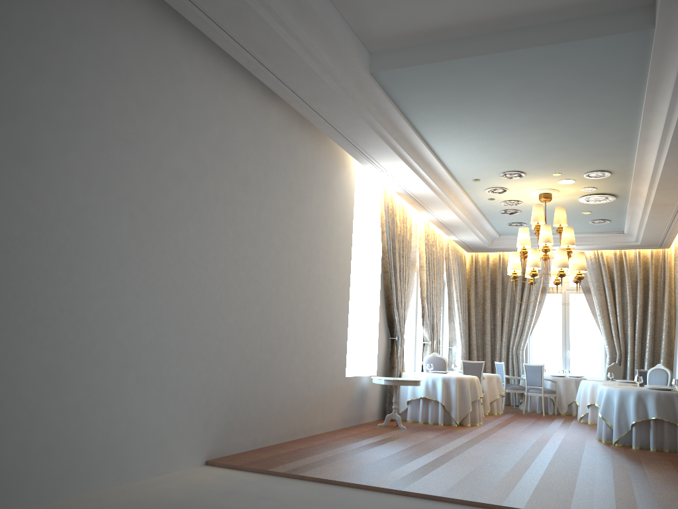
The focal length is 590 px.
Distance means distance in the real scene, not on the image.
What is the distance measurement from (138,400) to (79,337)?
87 centimetres

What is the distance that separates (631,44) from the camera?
19.3ft

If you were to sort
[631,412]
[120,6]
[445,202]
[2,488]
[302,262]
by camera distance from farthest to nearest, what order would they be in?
[445,202], [631,412], [302,262], [120,6], [2,488]

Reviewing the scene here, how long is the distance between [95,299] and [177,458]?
1.80 m

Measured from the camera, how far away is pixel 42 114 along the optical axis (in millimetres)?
4205

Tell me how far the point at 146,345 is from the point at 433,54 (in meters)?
4.27

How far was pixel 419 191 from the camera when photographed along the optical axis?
34.8 feet

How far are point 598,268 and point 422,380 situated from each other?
7300 millimetres

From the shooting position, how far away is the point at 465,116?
783cm

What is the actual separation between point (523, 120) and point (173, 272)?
506 cm

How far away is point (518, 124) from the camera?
8021mm

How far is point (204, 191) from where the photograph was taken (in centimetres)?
590

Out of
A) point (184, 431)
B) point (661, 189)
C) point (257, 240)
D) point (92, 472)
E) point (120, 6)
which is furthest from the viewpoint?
point (661, 189)

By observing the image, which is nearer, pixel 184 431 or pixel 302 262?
pixel 184 431

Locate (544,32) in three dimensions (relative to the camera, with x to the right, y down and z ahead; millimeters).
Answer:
(2103, -2265, 6005)

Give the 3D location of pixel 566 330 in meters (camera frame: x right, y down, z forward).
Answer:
(6.00, 2.00, 15.48)

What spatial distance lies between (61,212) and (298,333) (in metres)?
3.89

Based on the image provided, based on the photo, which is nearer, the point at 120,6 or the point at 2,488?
the point at 2,488

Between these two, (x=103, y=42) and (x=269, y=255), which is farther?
(x=269, y=255)

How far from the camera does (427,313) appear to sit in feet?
41.7

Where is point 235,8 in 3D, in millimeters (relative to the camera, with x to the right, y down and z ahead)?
(-909, -2159, 5153)

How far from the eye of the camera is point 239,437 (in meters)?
6.39

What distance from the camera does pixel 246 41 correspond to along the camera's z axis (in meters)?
5.70
